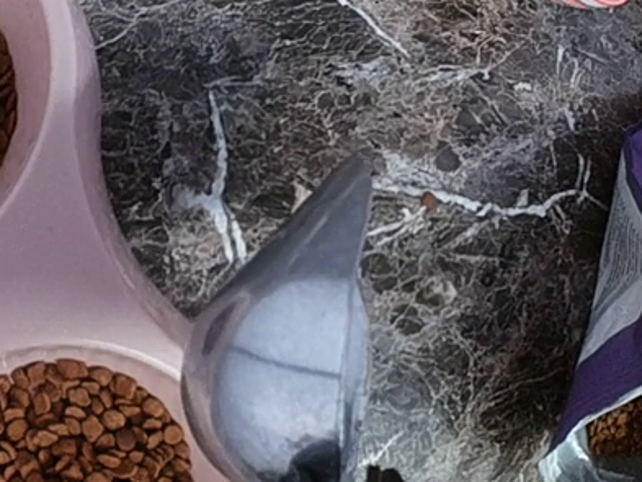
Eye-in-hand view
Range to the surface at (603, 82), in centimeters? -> 35.3 centimeters, roughly.
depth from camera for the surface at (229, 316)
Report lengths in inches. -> Looks like 3.7 inches.
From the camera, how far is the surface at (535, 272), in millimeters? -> It's about 307 millimeters away.
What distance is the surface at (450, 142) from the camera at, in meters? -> Roughly 0.281 meters from the viewpoint.
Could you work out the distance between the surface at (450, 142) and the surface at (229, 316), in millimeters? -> 215 millimeters
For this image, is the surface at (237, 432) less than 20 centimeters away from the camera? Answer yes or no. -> Yes.
